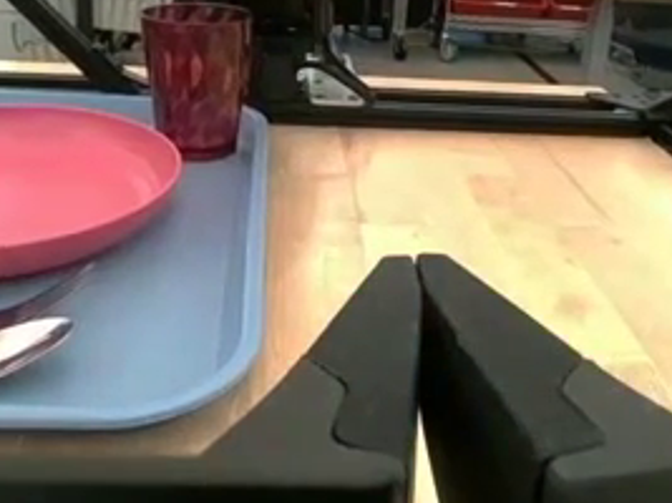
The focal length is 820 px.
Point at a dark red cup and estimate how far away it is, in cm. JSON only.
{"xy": [195, 33], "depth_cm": 60.1}
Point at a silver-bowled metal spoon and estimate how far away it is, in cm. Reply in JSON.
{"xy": [11, 348], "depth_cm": 36.4}
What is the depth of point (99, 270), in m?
0.470
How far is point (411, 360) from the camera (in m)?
0.074
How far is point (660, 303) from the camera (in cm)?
47.8
